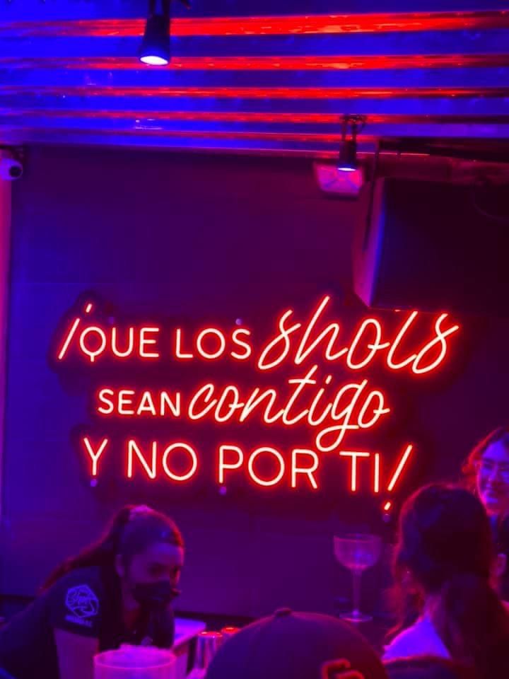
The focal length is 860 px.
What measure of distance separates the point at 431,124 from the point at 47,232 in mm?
2691

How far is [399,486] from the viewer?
501 centimetres

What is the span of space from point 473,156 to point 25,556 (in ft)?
12.0

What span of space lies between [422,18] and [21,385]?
364 centimetres

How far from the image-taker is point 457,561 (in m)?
2.05

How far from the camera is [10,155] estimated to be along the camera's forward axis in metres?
5.47

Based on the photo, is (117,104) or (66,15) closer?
(66,15)

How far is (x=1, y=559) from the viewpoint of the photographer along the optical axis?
5543 millimetres

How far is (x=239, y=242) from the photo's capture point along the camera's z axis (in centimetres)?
534

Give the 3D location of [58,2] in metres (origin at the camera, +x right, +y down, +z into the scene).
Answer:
(-0.73, -1.26, 3.20)

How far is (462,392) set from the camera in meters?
5.04

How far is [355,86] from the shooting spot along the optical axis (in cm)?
369

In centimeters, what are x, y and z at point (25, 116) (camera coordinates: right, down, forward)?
(-123, -119, 459)

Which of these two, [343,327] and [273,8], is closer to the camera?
[273,8]

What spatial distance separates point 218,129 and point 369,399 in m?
1.79

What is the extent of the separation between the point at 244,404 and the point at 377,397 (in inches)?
31.8

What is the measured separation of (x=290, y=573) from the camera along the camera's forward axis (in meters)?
5.15

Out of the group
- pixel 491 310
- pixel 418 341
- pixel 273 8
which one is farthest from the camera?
pixel 418 341

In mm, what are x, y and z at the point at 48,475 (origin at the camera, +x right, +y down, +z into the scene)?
(-1331, 879, 5539)

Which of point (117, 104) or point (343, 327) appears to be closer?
point (117, 104)

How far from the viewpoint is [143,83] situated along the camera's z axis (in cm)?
392

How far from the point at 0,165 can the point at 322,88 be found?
2550mm

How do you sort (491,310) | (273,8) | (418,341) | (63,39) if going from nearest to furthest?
(273,8)
(63,39)
(491,310)
(418,341)
